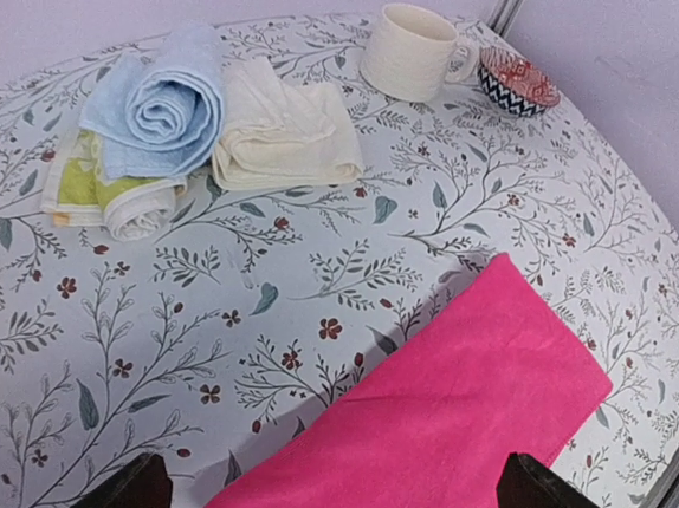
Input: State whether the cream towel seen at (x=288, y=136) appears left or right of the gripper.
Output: left
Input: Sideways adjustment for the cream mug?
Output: right by 7.9 centimeters
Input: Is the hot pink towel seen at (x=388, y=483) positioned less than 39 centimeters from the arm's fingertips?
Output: yep
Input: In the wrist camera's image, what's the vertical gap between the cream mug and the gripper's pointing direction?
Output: up by 14.6 centimeters
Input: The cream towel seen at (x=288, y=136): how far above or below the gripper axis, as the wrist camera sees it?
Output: up by 5.4 centimeters
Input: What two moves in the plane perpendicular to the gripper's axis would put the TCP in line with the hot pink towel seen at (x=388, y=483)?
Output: right by 3.4 centimeters, down by 12.9 centimeters
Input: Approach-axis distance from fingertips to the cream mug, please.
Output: 36.6 centimeters
